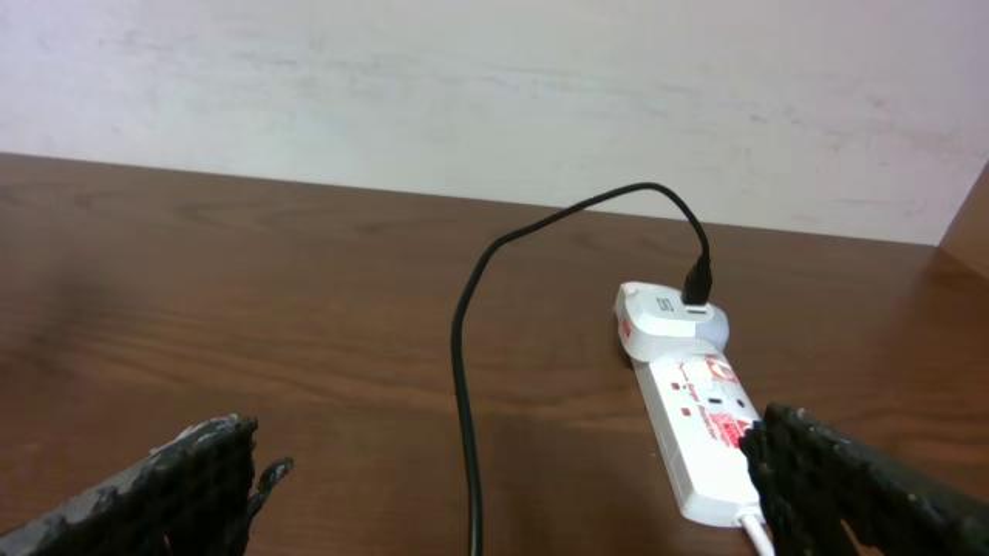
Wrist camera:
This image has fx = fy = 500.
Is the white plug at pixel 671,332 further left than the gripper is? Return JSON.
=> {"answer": false}
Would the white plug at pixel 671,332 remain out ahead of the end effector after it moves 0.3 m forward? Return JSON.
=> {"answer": false}
